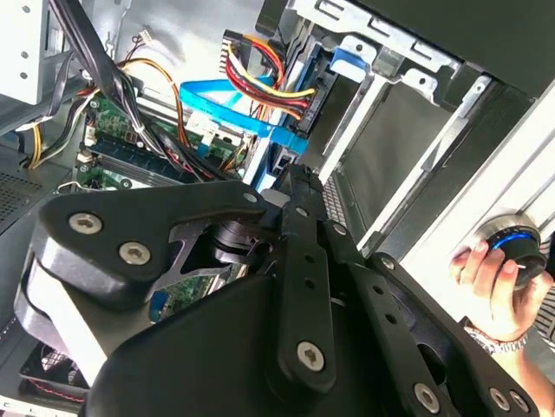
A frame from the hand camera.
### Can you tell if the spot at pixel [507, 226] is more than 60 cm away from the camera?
no

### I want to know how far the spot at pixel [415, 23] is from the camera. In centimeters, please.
It's roughly 13.9 cm from the lens.

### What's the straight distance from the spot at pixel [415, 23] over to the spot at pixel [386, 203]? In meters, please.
About 0.132 m apart.

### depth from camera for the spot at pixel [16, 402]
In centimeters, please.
Around 30.5 cm.

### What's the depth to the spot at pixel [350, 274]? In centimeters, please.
Its depth is about 9.8 cm.

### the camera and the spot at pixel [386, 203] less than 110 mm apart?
no

